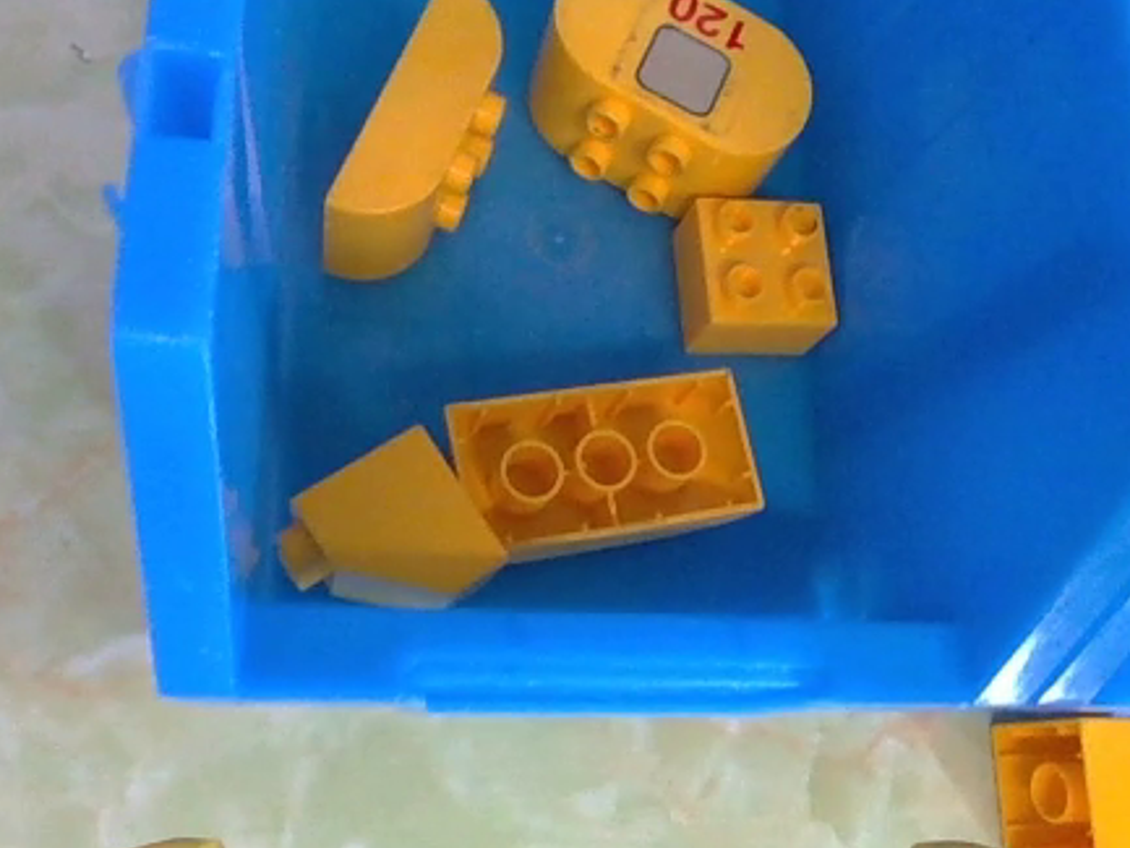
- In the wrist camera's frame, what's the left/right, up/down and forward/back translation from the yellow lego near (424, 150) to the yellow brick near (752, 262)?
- right 0.073 m, down 0.017 m, forward 0.025 m
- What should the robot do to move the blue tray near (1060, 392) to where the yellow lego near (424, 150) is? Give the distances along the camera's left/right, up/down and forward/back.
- left 0.110 m, up 0.055 m, forward 0.045 m
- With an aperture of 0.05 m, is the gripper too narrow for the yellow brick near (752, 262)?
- no
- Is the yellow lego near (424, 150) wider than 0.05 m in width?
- no
